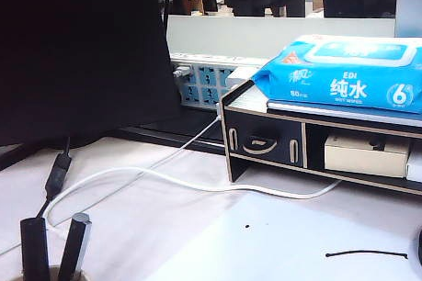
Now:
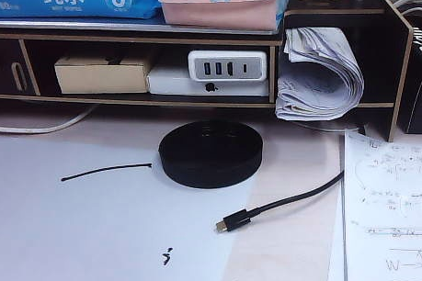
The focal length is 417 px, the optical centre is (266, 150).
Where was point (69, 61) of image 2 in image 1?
[336, 141]
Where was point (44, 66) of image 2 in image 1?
[315, 144]
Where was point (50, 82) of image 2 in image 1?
[316, 157]
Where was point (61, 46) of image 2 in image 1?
[330, 127]
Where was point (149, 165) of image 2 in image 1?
[405, 256]
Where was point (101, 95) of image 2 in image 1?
[359, 175]
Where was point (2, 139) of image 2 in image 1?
[268, 199]
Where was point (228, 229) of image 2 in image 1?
out of view
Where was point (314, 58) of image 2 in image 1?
out of view
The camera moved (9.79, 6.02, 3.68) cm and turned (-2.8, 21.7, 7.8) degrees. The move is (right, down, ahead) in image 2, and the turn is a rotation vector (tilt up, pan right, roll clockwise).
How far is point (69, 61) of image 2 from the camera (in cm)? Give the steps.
Same point in image 1: (336, 141)
Lens distortion: small
With the camera's turn undone = (336, 141) rotated by (2.8, -21.7, -7.8) degrees = (173, 122)
Disparity in x = 173 - 69 = 104 px
Pixels from centre = 173 - 266 = -93 px
Depth = (focal length * move right - pixels from centre * move ahead) / disparity = (417 * 9.79 - (-93) * 3.68) / 104 = (4082.43 - (-342.24)) / 104 = 4424.67 / 104 = 42.5 cm
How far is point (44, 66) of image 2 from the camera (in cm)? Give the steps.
Same point in image 1: (315, 144)
Lens distortion: small
With the camera's turn undone = (315, 144) rotated by (2.8, -21.7, -7.8) degrees = (152, 127)
Disparity in x = 152 - 44 = 108 px
Pixels from centre = 152 - 266 = -114 px
Depth = (focal length * move right - pixels from centre * move ahead) / disparity = (417 * 9.79 - (-114) * 3.68) / 108 = (4082.43 - (-419.52)) / 108 = 4501.95 / 108 = 41.7 cm
